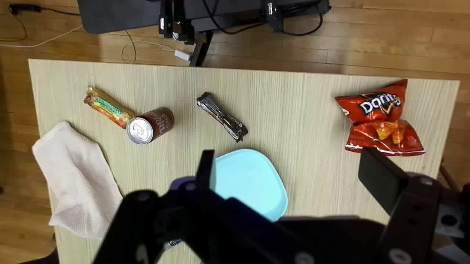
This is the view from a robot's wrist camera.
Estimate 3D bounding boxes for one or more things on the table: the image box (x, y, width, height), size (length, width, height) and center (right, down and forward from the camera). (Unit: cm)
- red chip bag: [335, 80, 90, 76]; [12.4, 12.2, 7.6]; [26.1, -1.7, 49.3] cm
- brown soda can: [126, 107, 48, 37]; [6.1, 5.3, 10.3]; [-16.5, -1.8, 55.6] cm
- black snack bar: [197, 92, 51, 50]; [12.3, 3.2, 3.2]; [-2.5, -3.3, 56.4] cm

